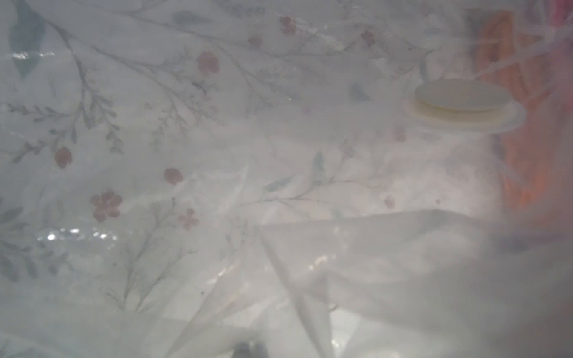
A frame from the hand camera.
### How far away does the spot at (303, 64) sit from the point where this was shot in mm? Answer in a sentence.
The spot at (303, 64) sits about 229 mm away.

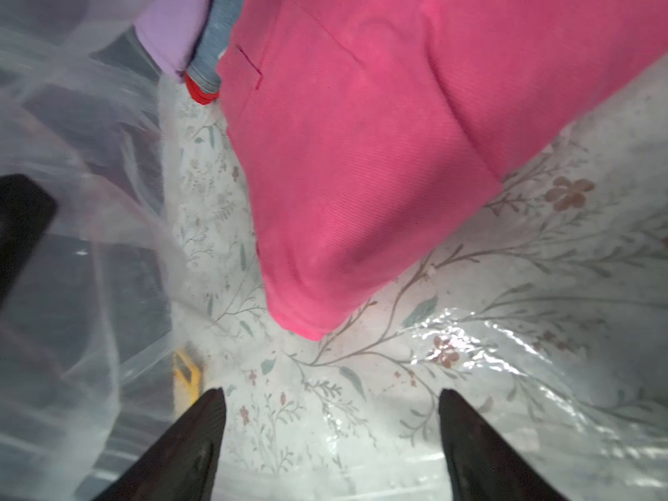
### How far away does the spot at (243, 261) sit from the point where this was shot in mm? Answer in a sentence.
The spot at (243, 261) sits about 321 mm away.

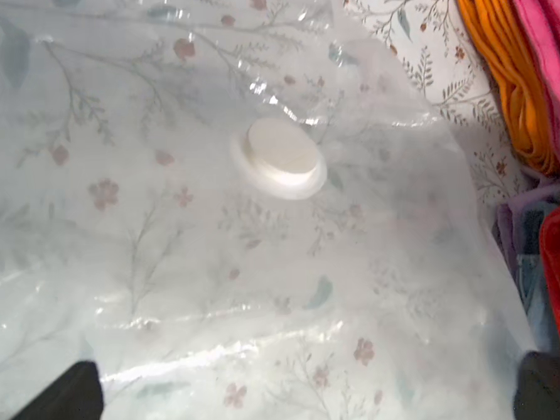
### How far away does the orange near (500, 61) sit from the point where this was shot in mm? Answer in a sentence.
The orange near (500, 61) sits about 382 mm away.

